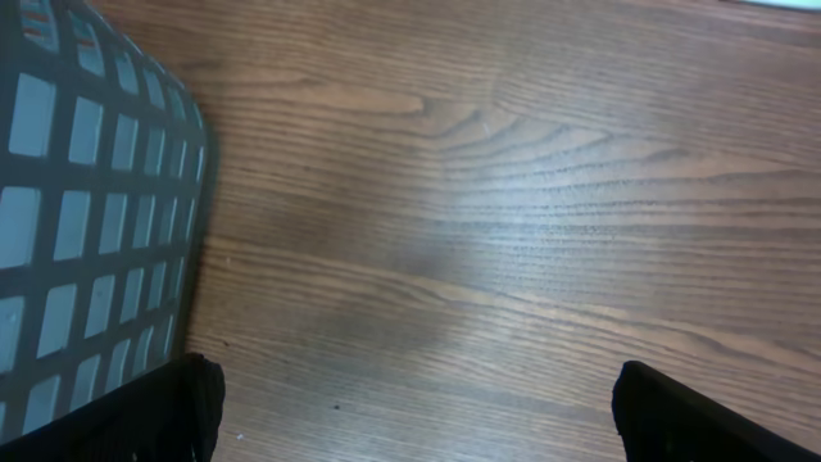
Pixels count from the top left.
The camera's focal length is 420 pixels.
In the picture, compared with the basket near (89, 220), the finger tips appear lower.
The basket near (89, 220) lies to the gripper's left.
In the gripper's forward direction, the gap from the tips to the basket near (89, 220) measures 76mm.
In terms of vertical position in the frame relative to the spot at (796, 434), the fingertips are further up.
